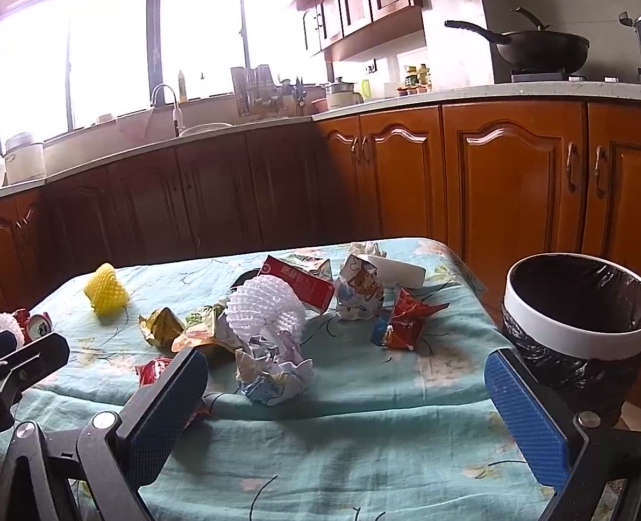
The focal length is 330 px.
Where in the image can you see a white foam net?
(265,309)

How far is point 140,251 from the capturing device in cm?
150.1

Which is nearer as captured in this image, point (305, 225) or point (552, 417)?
point (552, 417)

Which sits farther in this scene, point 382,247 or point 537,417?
point 382,247

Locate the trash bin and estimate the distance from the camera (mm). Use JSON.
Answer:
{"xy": [583, 315], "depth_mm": 361}

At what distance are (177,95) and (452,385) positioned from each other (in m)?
2.132

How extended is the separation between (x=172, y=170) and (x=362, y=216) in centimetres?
94.0

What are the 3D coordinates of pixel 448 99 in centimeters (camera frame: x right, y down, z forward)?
(36.3, -46.6, 82.8)

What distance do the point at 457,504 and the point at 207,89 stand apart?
7.514 ft

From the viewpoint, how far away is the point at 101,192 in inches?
52.92

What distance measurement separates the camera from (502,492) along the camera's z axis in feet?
0.482

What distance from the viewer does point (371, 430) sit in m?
0.222

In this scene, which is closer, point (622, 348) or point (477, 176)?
point (622, 348)

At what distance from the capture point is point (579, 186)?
1.834ft

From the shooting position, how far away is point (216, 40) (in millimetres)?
1841

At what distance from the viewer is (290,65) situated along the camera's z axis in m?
2.075

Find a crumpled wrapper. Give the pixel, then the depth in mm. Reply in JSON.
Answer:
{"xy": [271, 371], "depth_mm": 247}

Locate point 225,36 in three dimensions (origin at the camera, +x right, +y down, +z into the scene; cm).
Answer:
(-69.1, -153.2, 185.7)

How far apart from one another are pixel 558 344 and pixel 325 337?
239 millimetres

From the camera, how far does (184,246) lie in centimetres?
158.9
